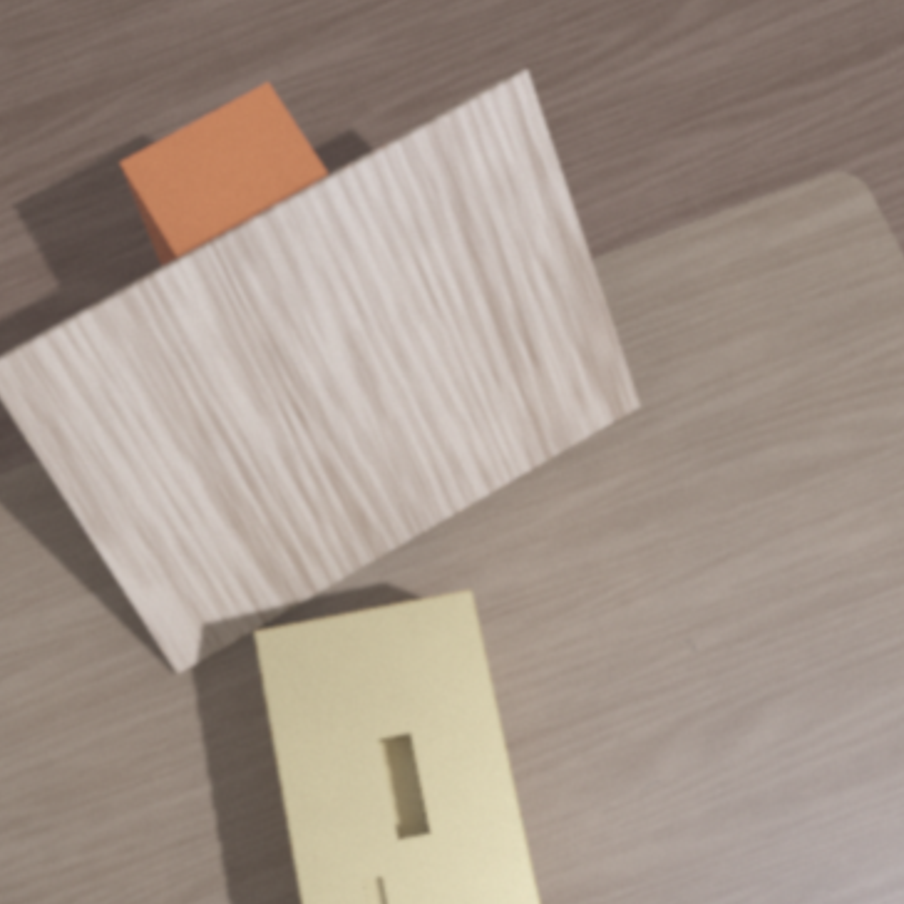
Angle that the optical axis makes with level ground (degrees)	71
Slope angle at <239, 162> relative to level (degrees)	0
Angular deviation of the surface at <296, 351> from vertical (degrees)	48
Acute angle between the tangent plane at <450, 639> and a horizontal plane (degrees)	0
